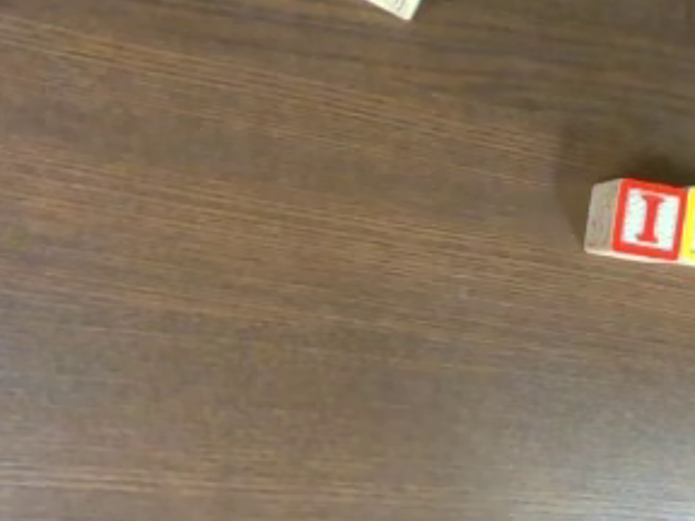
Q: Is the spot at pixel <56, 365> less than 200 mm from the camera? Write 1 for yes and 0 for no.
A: 0
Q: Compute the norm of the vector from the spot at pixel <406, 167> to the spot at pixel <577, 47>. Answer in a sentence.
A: The direct distance between the spot at pixel <406, 167> and the spot at pixel <577, 47> works out to 91 mm.
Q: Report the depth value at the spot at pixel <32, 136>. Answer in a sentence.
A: From where the picture was taken, the spot at pixel <32, 136> is about 312 mm away.
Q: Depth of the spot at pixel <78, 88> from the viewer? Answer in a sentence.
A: The spot at pixel <78, 88> is at a depth of 313 mm.
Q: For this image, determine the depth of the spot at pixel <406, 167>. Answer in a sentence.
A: In this image, the depth of the spot at pixel <406, 167> is roughly 320 mm.
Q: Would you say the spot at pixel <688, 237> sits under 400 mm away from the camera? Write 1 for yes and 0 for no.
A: 1
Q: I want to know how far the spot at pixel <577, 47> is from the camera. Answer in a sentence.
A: The distance between the camera and the spot at pixel <577, 47> comes out to 325 mm.
